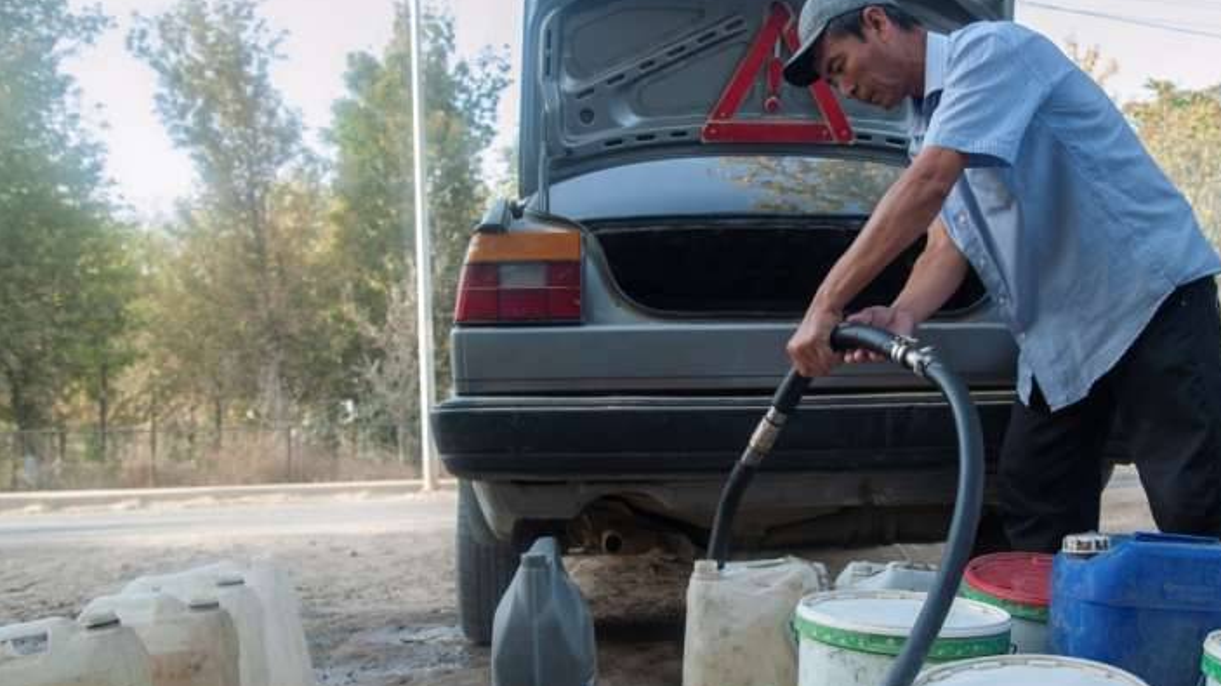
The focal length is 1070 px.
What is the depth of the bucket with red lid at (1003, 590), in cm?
226.0
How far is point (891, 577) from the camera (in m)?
2.406
